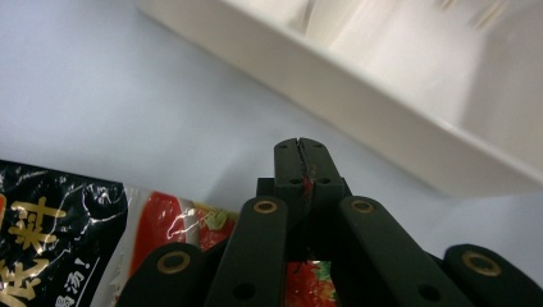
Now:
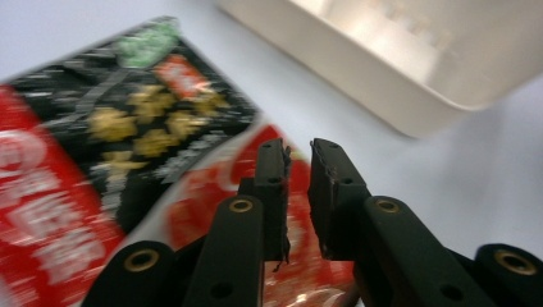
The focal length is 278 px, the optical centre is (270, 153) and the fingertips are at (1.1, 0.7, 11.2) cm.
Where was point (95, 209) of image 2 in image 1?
out of view
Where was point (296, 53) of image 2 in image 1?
[267, 80]
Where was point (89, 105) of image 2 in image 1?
out of view
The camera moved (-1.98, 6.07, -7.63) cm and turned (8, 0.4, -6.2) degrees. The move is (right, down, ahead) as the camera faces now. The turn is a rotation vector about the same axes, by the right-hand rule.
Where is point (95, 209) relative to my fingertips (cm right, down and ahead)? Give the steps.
Same point in image 1: out of view, so can't triangulate
Depth by eye ≈ 12.8 cm
Right of the camera = (x − centre x) × depth / focal length = (95 − 270) × 12.8 / 278 = -8.1 cm
Down from the camera = (y − centre y) × depth / focal length = (209 − 153) × 12.8 / 278 = 2.6 cm
Offset = (right, down, depth) − fingertips = (-8.1, 2.6, 12.8) − (1.1, 0.7, 11.2) = (-9.2, 1.9, 1.6) cm
If I closed now, would that point be between the fingertips? no
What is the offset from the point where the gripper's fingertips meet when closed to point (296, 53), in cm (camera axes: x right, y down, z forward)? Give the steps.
Same point in image 1: (267, 80)
Lens distortion: small
With the camera's turn undone = (267, 80) rotated by (-8, -0.4, 6.2) degrees = (271, 120)
Disparity in y = 120 − 53 = 67 px
Pixels from centre = 120 − 153 = -33 px
Depth = (focal length × move down − pixels from centre × move ahead) / disparity = (278 × 6.07 − (-33) × (-7.63)) / 67 = (1687.46 − 251.79) / 67 = 1435.67 / 67 = 21.4 cm
Right of the camera = (x − centre x) × depth / focal length = (296 − 270) × 21.4 / 278 = 2.0 cm
Down from the camera = (y − centre y) × depth / focal length = (53 − 153) × 21.4 / 278 = -7.7 cm
Offset = (right, down, depth) − fingertips = (2.0, -7.7, 21.4) − (1.1, 0.7, 11.2) = (0.9, -8.4, 10.2) cm
If I closed now, would that point be between the fingertips? no
